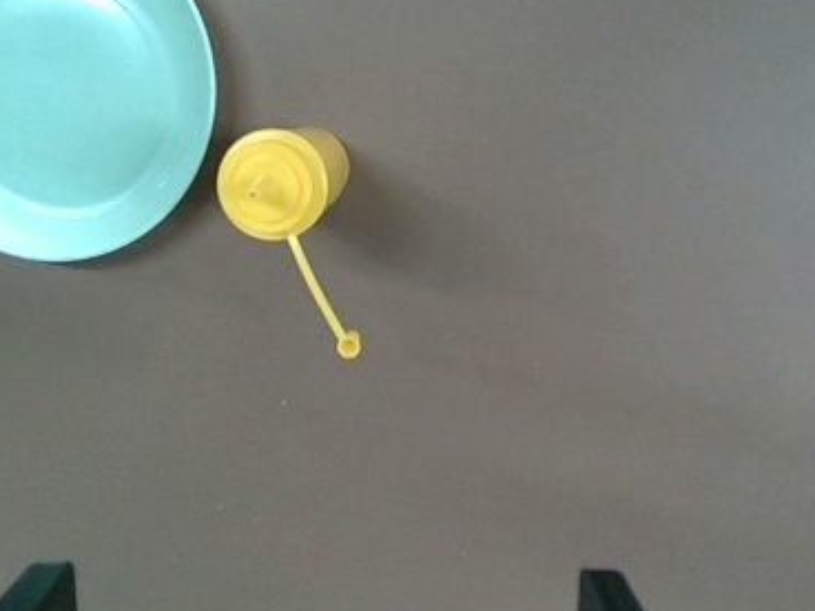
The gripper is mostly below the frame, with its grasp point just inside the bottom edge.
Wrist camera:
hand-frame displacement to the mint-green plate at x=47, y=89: left 18.7 centimetres, up 12.9 centimetres, forward 35.4 centimetres
